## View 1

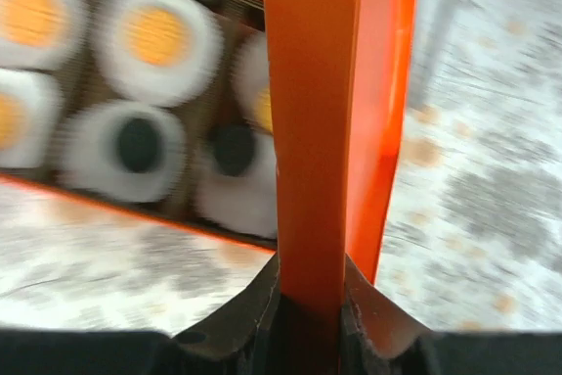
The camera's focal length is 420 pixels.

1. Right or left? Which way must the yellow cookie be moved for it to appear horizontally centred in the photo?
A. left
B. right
B
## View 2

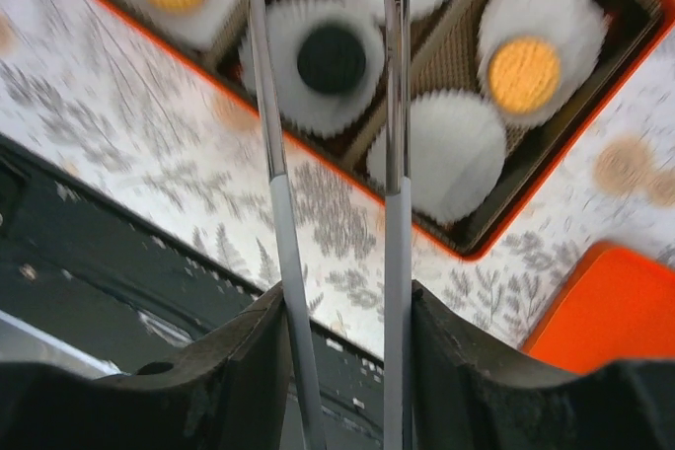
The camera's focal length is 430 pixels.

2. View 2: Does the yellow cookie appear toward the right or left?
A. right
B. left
A
